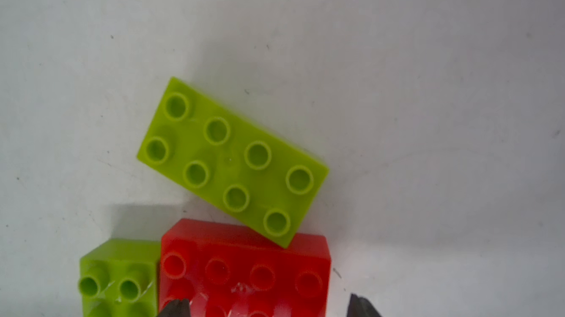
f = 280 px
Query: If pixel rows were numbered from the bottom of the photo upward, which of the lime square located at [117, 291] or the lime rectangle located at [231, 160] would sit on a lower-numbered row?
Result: The lime square.
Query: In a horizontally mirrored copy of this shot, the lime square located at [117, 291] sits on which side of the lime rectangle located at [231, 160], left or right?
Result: Right.
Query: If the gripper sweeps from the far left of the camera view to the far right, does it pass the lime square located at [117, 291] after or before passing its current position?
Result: Before.
